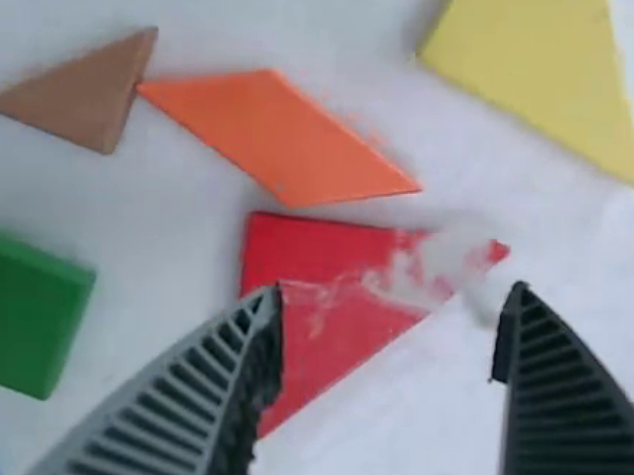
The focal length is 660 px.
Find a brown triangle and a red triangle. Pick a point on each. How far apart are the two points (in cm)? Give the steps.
Brown triangle: pixel (75, 93), depth ≈ 16.6 cm
Red triangle: pixel (317, 279), depth ≈ 17.2 cm
Difference in the image plane ≈ 7.7 cm
Depth difference = 17.2 - 16.6 = 0.6 cm
Straight-line distance = √(difference in the image plane² + depth difference²) = √(7.7² + 0.6²) = 7.7 cm
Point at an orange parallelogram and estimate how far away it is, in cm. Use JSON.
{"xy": [279, 140], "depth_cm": 16.6}
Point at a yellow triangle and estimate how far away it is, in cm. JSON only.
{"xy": [539, 32], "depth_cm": 16.6}
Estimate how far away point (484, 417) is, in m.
0.187
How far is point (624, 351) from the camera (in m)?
0.185
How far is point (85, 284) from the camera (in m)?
0.171
